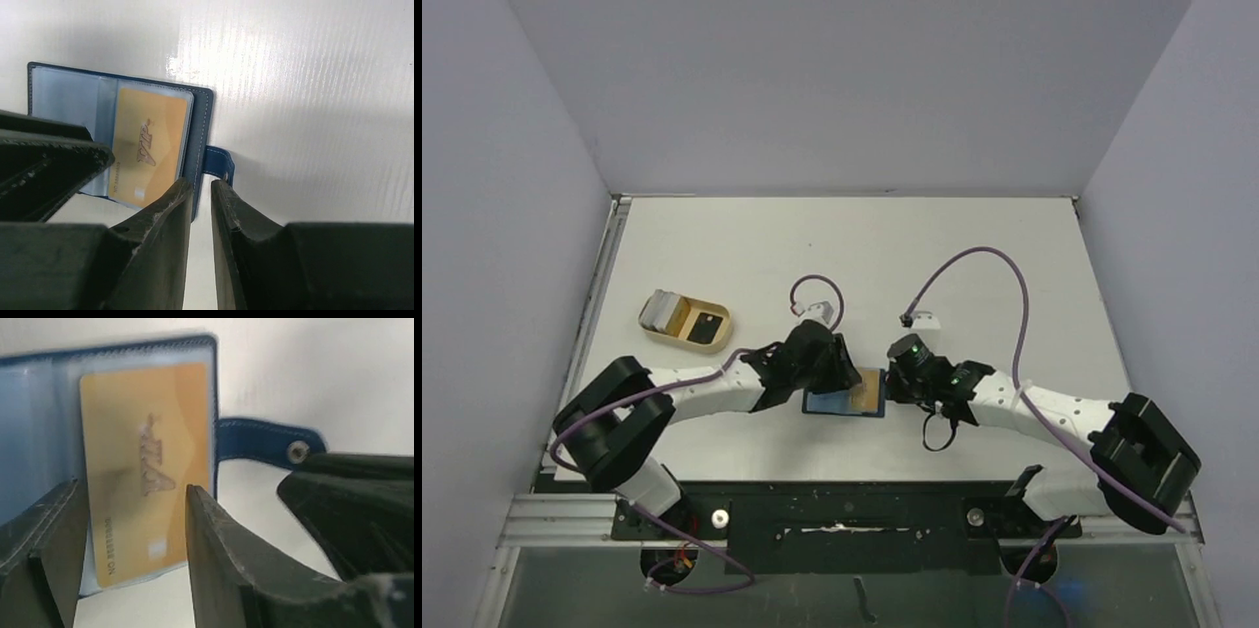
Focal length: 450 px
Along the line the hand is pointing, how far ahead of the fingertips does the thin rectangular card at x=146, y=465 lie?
2.5 cm.

